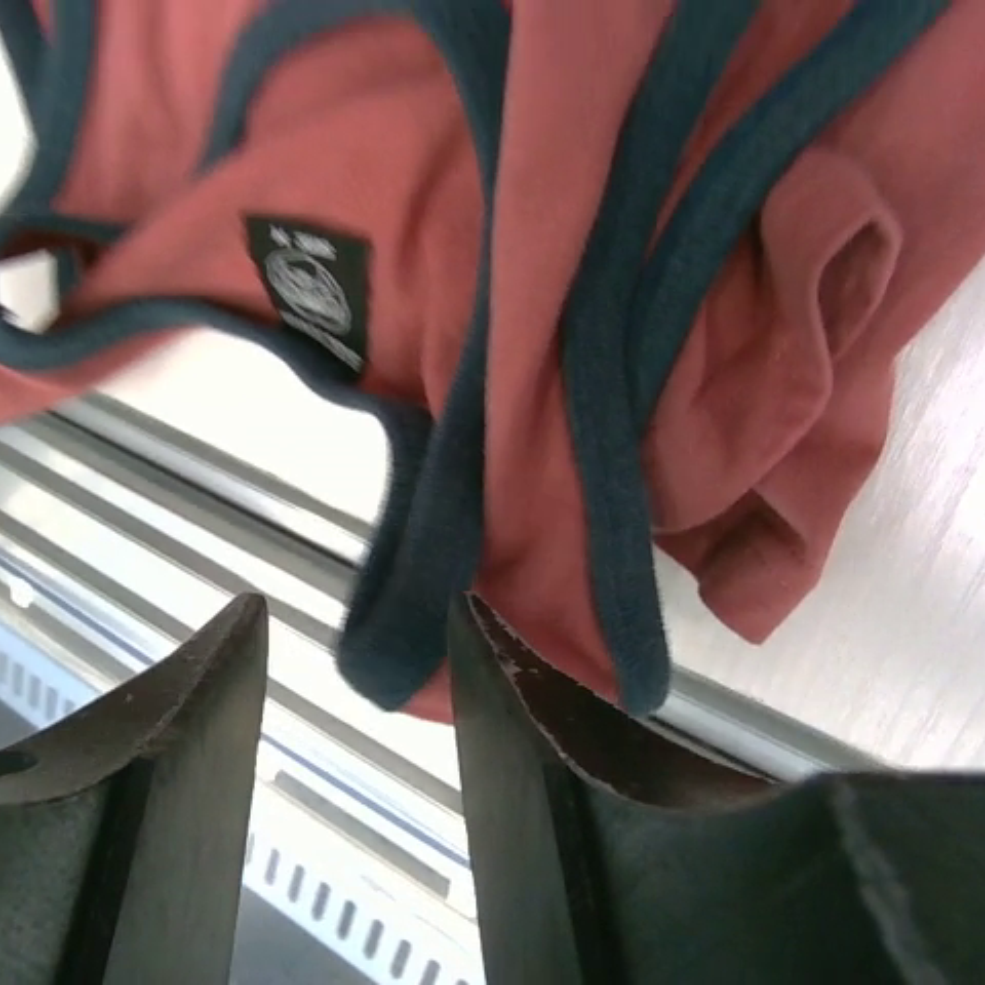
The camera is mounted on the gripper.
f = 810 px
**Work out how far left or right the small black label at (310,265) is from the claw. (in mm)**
14 left

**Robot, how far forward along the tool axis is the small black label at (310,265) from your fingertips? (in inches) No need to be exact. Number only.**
4

